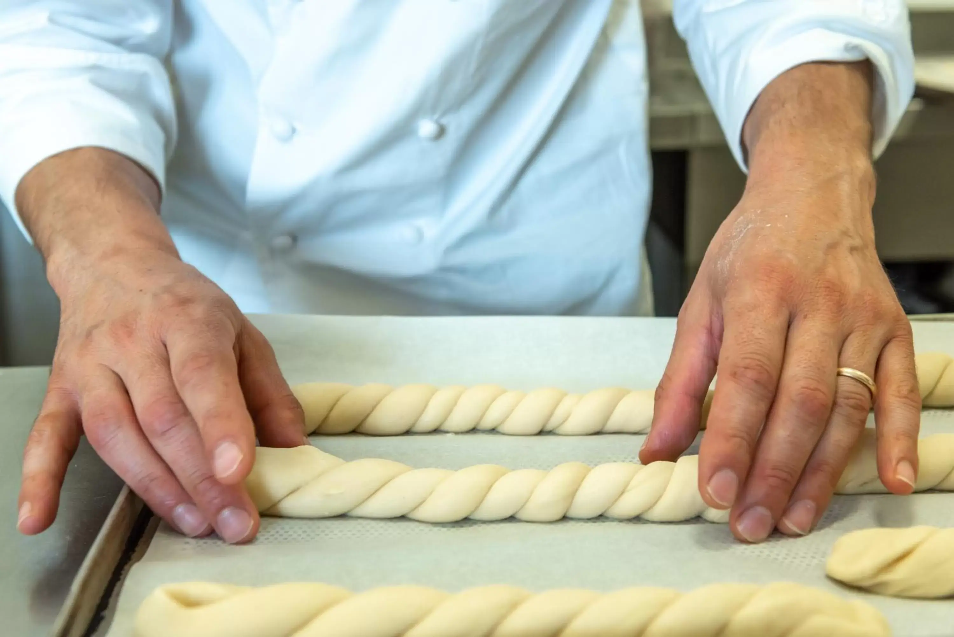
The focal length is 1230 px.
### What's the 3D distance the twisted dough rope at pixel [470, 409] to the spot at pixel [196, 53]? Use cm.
26 cm

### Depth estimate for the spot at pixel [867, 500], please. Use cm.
53 cm

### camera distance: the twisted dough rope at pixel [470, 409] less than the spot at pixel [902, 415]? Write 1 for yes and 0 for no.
0

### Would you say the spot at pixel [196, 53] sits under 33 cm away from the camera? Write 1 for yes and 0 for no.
0

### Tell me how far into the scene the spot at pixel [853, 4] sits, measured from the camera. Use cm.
62 cm

